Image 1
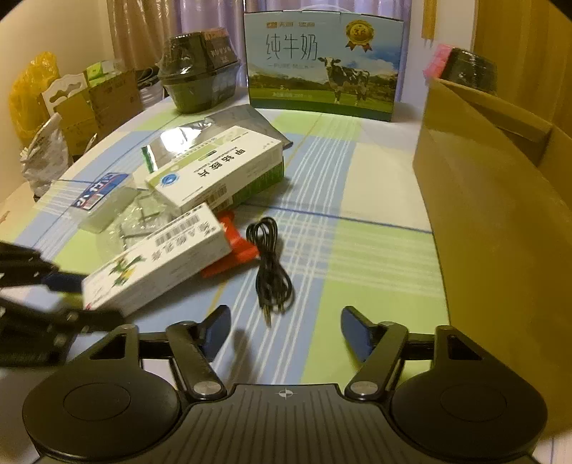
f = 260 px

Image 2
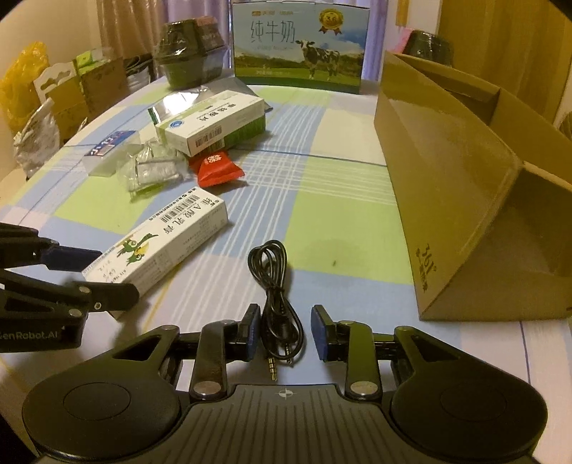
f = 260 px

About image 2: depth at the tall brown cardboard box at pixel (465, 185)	4.7 in.
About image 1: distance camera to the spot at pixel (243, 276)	8.3 in.
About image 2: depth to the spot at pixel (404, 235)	8.8 in.
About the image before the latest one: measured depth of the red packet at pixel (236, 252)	8.1 in.
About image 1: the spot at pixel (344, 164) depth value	12.6 in.
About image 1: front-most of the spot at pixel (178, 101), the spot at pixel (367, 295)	The spot at pixel (367, 295).
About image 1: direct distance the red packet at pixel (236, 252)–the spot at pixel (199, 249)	1.3 in.
